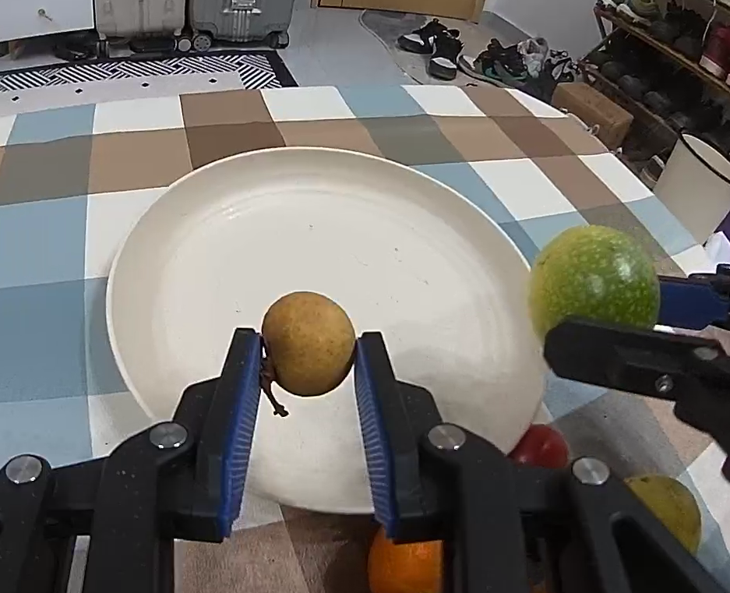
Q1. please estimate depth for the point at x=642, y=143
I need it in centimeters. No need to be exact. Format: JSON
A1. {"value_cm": 136}

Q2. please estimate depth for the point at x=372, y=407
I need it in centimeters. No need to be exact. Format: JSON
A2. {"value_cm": 10}

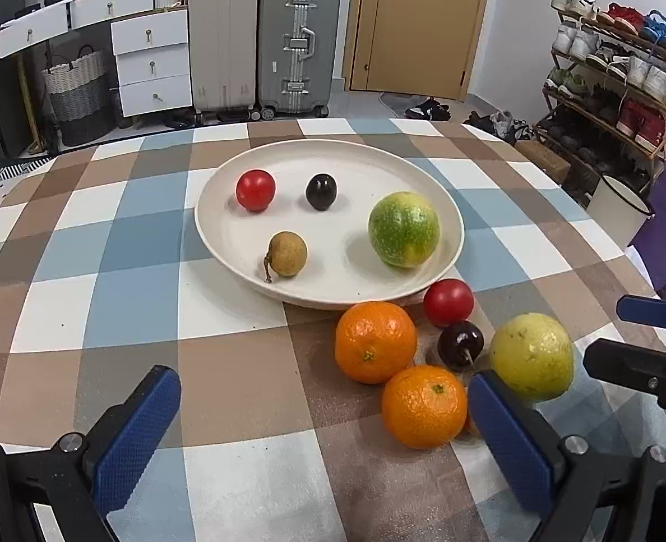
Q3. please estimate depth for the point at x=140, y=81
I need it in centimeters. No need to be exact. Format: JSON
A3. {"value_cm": 124}

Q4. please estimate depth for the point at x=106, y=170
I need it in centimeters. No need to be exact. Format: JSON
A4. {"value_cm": 31}

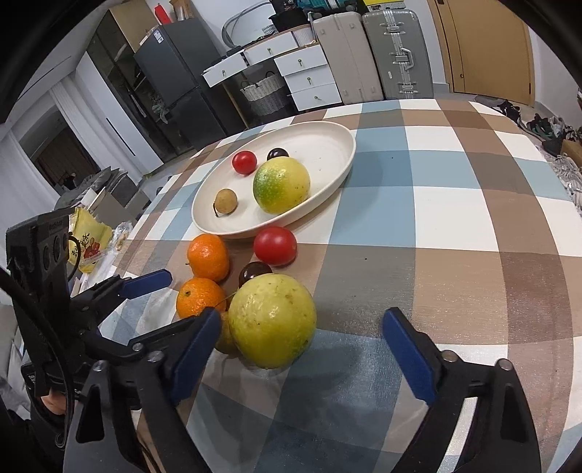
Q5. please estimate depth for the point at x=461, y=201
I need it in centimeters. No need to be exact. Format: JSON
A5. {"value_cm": 14}

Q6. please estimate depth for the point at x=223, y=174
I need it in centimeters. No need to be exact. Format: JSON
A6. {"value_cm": 28}

